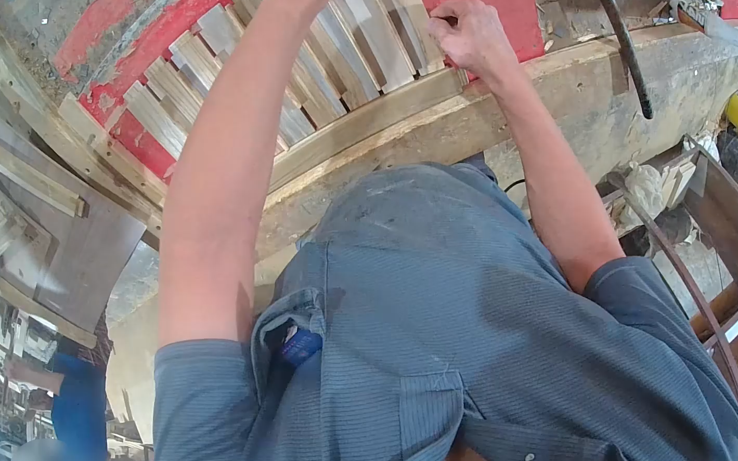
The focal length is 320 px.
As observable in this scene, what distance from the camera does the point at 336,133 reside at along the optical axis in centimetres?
43.5

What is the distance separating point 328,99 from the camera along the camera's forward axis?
0.403 metres

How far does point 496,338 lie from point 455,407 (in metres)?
0.057

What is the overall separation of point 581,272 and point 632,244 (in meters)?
2.914

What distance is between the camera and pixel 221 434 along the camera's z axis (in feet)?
0.490

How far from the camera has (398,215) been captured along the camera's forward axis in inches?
10.55

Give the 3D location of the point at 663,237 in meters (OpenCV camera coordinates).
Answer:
(1.737, 0.020, 1.301)

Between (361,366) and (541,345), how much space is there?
10.9 cm

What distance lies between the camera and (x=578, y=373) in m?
0.140

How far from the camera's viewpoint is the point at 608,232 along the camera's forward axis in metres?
0.269

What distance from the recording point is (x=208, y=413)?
0.154 metres

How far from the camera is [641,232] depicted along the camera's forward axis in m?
2.064

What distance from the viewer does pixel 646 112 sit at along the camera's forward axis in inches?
15.04

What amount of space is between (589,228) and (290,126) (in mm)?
398

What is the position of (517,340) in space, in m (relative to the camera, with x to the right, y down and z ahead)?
(0.088, 0.066, 0.169)

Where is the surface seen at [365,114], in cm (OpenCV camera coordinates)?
(-0.7, -15.9, 42.0)
